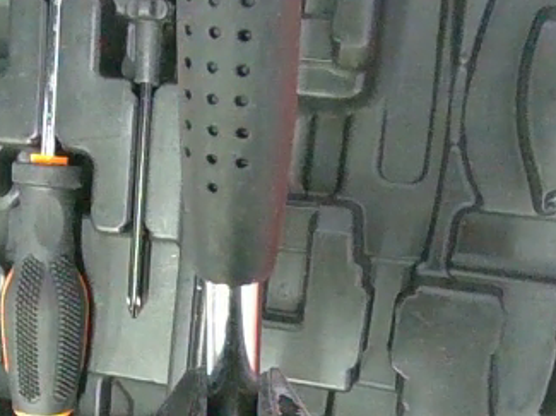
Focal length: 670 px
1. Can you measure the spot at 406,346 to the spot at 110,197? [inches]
4.4 in.
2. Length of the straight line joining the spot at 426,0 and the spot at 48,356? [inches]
6.8 in.
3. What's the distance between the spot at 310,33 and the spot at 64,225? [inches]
4.1 in.
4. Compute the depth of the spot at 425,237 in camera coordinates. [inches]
8.8 in.
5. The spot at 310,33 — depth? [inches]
8.6 in.
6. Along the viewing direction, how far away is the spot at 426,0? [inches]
8.5 in.
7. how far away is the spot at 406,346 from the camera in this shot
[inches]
8.4 in.
